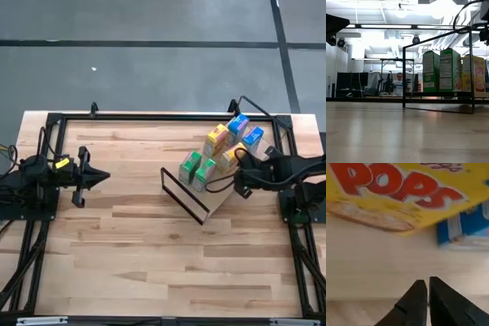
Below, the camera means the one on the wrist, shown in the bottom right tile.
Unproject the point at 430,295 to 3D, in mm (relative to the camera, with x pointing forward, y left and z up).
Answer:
(90, -9, -21)

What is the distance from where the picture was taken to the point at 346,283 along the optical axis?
0.541ft

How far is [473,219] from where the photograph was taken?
5.92 inches

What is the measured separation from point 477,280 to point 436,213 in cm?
10.0

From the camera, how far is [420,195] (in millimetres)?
114

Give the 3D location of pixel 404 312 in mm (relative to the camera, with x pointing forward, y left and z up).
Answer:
(69, 1, -21)

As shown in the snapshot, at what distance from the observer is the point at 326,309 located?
7.78 inches

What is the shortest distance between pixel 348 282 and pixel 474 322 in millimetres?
122

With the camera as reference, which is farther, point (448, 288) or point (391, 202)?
point (391, 202)

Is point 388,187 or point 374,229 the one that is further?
point 374,229

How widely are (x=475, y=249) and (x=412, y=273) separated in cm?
6.4

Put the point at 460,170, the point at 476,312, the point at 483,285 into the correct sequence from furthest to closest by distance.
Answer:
the point at 483,285 > the point at 460,170 > the point at 476,312

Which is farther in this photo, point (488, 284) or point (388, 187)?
point (488, 284)

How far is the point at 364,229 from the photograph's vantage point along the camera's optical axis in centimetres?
17.5

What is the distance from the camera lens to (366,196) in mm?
123

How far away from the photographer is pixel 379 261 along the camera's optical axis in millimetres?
176

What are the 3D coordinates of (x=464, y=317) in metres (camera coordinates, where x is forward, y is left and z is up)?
(0.065, -0.017, -0.022)

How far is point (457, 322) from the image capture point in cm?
6.2

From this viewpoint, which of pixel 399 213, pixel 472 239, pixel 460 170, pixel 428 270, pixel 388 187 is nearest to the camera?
pixel 460 170

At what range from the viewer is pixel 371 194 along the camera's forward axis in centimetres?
12.0

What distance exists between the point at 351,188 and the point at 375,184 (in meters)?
0.016

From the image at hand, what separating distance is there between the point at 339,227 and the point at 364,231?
0.76 inches

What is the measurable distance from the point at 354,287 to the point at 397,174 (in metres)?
0.100
